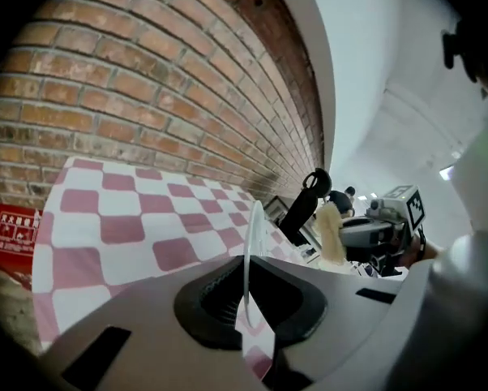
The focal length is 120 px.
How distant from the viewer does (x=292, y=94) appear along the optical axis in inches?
17.38

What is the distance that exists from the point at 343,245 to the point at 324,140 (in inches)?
41.56

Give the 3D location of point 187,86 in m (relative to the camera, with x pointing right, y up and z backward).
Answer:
(-0.151, 0.287, -0.242)

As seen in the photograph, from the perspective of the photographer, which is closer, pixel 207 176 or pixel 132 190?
pixel 132 190

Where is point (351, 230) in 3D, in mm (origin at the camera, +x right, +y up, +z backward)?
(159, -52, -144)

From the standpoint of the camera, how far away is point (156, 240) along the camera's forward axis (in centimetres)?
20.8

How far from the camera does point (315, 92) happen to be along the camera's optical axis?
0.495 m

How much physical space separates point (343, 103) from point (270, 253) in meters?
0.848

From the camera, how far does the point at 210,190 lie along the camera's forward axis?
0.486 m

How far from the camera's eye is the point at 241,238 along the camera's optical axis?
1.268ft

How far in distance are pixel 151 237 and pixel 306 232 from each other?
1239mm

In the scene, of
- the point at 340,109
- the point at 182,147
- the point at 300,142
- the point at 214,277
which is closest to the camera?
the point at 214,277

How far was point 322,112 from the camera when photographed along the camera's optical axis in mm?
581

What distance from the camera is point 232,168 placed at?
0.591 m

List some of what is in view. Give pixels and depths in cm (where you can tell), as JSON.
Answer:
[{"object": "plate", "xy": [249, 246]}, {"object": "black stand", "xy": [307, 201], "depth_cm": 63.8}, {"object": "red box", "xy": [11, 229]}]

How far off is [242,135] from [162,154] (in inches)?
12.41

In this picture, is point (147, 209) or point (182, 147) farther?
point (182, 147)

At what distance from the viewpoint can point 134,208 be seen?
0.717 feet
